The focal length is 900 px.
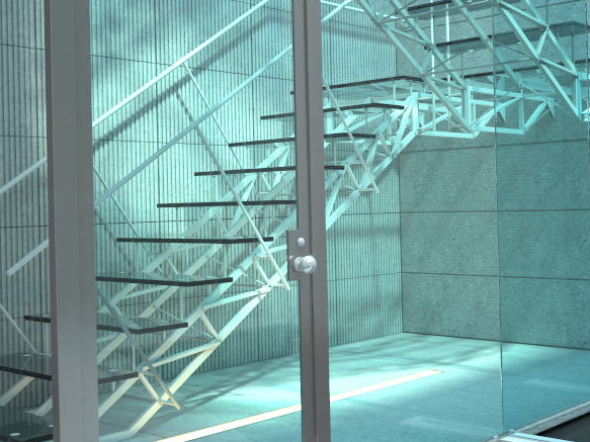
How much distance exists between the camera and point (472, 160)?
318 centimetres

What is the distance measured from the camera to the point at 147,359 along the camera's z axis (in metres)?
2.20

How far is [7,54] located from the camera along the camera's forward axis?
4.08 meters

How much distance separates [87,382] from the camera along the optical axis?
209 centimetres

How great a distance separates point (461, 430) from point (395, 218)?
32.5 inches

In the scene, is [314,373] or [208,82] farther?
[314,373]

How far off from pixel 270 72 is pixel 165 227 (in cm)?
55

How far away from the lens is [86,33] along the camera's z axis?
2084mm

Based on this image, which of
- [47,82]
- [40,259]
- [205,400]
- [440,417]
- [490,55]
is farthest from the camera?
[40,259]

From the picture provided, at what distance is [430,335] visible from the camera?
2998 mm

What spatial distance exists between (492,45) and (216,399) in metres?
1.73

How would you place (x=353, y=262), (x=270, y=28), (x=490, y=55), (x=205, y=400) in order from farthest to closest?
(x=490, y=55) > (x=353, y=262) > (x=270, y=28) > (x=205, y=400)

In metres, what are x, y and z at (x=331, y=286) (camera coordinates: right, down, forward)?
(0.11, 0.19, 2.65)

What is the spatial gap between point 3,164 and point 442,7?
211cm

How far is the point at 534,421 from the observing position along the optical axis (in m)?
3.21

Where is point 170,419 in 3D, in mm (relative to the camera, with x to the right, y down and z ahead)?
(-303, 486, 2250)

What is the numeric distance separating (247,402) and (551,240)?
52.1 inches

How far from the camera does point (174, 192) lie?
7.42ft

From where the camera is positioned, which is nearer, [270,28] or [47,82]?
[47,82]

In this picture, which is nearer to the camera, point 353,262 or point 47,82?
point 47,82

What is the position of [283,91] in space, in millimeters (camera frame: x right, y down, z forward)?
(-31, -365, 2527)

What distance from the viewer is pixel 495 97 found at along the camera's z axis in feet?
10.8

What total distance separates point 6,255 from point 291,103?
204 centimetres
